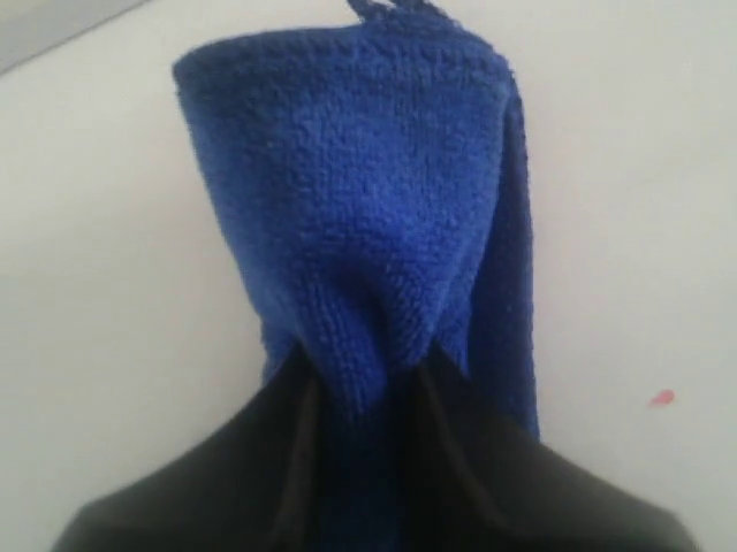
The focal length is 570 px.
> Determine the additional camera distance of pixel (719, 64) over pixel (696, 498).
0.8 inches
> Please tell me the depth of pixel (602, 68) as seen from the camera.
6.3 inches
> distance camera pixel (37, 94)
6.5 inches
